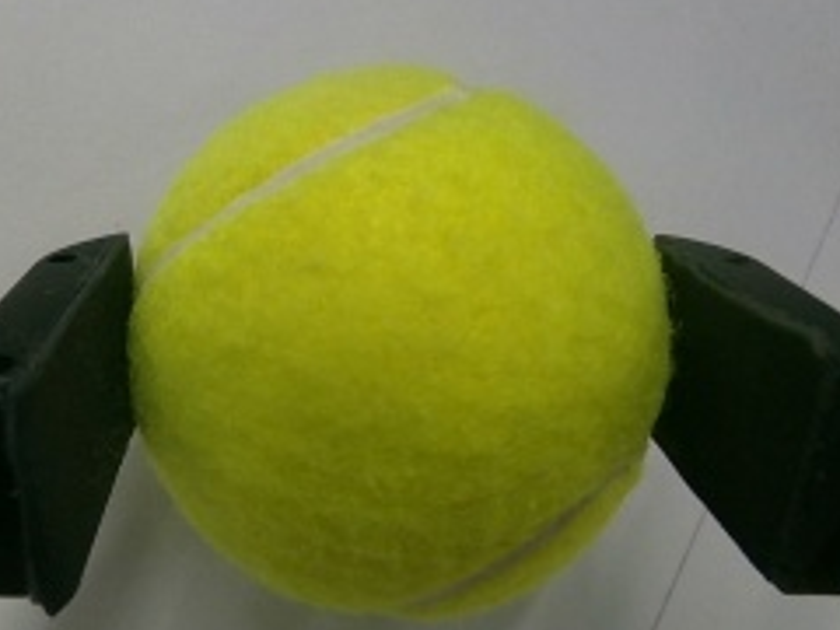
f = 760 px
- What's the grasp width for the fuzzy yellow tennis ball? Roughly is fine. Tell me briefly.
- I'd say 6 cm.
